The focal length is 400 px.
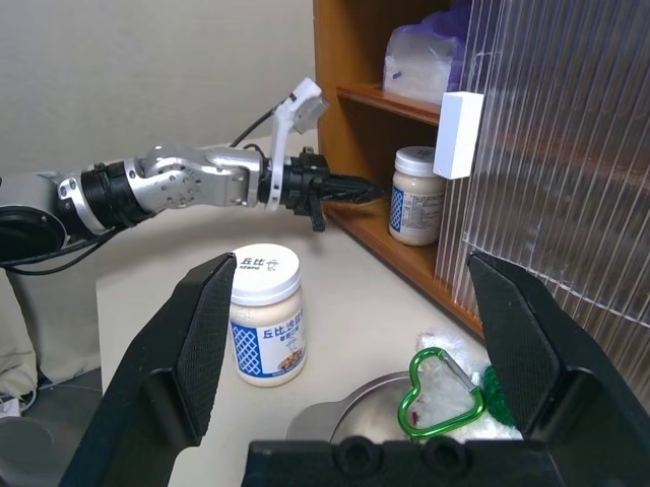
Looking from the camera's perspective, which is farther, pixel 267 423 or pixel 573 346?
pixel 267 423

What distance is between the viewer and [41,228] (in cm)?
32.3

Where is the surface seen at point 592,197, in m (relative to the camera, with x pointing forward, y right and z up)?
(0.223, 0.150, 0.025)

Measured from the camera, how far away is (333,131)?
0.425m

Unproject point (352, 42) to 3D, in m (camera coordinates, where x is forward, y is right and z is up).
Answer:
(0.392, 0.031, 0.195)

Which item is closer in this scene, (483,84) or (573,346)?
(573,346)

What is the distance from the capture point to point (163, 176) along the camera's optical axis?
352 mm

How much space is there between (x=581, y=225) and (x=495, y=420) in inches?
4.91

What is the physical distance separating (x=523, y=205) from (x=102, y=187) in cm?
32.9

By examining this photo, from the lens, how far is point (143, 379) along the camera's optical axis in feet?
0.214

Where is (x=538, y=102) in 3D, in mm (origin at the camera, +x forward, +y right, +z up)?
(233, 126, 81)

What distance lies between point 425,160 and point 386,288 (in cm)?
12.4

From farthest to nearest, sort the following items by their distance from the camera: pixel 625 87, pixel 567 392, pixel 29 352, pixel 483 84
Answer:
pixel 29 352 > pixel 483 84 > pixel 625 87 > pixel 567 392

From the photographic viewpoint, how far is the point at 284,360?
0.290 meters

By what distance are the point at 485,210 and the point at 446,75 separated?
0.114m

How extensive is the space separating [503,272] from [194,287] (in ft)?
0.226

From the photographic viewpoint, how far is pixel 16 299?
0.786m

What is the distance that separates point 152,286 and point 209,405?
1.131 feet

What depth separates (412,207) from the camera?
0.379 meters

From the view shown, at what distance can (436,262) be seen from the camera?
1.225 ft

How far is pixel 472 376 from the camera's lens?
0.197 meters

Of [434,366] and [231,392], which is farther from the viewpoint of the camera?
[231,392]

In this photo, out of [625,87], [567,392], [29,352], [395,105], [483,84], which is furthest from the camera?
[29,352]
